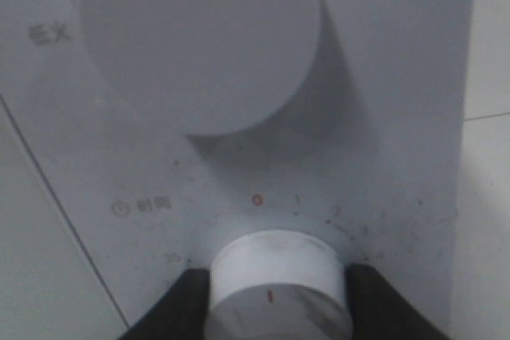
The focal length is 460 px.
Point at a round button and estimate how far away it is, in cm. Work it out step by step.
Location: (206, 55)
Opposite edges: (90, 56), (313, 56)
Span in pixels = 313 - 90 = 223 px
Actual span: about 3.8 cm
Depth = focal length * actual span / span in pixels = 460 * 3.8 / 223 = 7.8 cm
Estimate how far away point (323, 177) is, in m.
0.108
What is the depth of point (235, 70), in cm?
7.9
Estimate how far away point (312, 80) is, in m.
0.095
